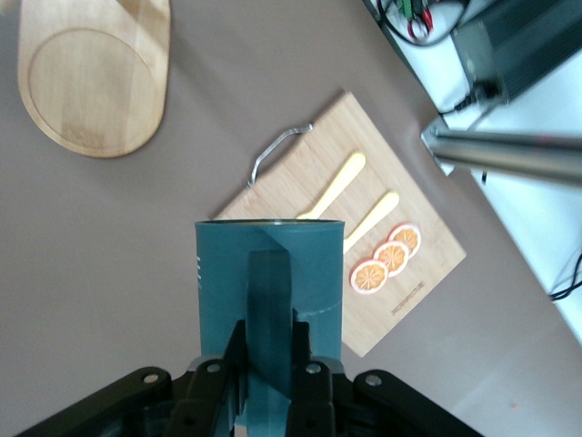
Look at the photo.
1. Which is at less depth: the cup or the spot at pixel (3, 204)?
the cup
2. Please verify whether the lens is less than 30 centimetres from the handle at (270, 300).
yes
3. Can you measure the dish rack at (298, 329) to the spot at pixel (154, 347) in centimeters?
dish rack not found
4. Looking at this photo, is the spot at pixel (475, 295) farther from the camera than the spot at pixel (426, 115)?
yes
